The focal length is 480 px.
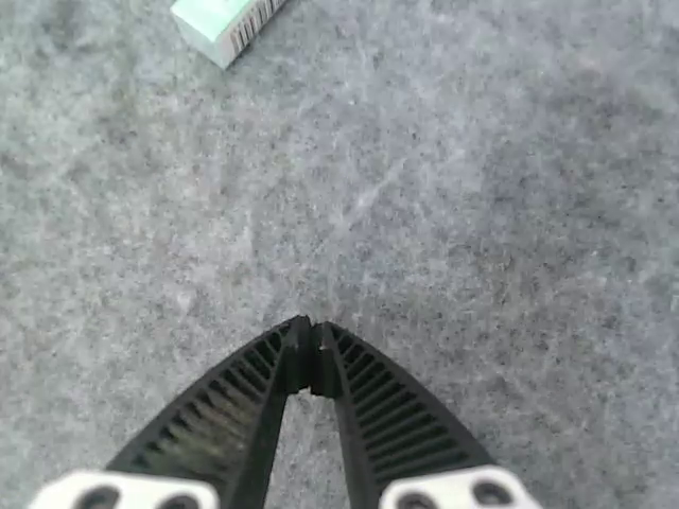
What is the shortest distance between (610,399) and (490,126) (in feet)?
0.286

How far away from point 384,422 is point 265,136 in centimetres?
9.4

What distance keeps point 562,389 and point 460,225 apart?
0.055 meters

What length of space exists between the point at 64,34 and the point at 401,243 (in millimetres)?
124

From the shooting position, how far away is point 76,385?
13.7 centimetres

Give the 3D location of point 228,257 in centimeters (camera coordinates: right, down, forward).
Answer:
(-3.6, 0.0, 14.2)

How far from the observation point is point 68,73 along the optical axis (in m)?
0.148

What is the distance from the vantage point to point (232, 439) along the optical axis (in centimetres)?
8.6

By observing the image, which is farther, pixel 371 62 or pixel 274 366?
pixel 371 62

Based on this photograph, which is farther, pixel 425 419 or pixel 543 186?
pixel 543 186

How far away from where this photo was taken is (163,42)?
0.150 metres

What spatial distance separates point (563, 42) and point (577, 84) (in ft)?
0.046

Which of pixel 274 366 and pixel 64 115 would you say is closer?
pixel 274 366

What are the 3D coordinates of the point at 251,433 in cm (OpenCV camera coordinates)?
(-1.8, 3.2, 8.7)

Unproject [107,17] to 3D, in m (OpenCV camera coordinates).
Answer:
(-0.076, -0.075, 0.150)

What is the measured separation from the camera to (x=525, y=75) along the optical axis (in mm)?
149

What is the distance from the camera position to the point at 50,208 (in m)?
0.143

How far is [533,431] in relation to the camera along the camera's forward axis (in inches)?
5.38

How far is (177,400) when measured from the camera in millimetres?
91

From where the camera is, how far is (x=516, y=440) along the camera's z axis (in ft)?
0.447

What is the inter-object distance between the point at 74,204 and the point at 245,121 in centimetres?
5.6
